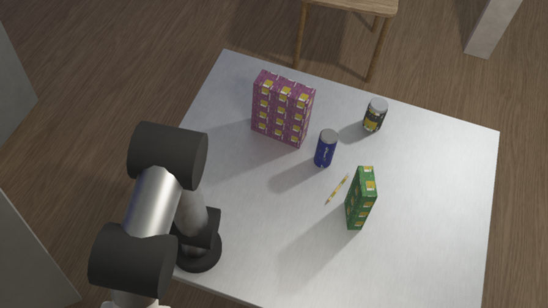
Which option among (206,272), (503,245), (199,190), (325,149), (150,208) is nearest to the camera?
(150,208)

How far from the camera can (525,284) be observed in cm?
205.2

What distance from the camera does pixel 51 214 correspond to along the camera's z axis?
2072 mm

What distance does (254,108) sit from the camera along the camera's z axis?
4.832 feet

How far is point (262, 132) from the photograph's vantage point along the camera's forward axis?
154.9cm

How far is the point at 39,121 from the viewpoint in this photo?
232.5cm

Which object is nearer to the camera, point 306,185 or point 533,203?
point 306,185

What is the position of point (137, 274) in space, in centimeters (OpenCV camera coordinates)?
(-19.8, 17.5, 74.1)

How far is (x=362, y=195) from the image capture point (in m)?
1.24

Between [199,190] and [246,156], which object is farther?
[246,156]

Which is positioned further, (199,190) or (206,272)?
(206,272)

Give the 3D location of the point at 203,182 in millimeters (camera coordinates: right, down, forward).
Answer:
(-199, 81, 1446)

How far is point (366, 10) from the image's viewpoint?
2230 millimetres

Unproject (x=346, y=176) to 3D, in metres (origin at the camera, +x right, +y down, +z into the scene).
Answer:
(0.211, 0.065, 1.483)

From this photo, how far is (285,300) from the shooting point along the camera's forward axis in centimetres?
127.4

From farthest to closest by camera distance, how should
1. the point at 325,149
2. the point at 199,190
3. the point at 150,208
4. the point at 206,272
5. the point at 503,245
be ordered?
the point at 503,245 > the point at 325,149 > the point at 206,272 > the point at 199,190 > the point at 150,208

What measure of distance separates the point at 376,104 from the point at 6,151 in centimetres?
164.1

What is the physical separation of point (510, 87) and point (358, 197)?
5.867ft

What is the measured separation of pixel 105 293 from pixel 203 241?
37.02 inches

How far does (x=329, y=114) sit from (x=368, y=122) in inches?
5.15

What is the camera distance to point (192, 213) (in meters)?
1.03

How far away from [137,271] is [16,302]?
3.911ft

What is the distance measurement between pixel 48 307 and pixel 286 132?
1.09 metres
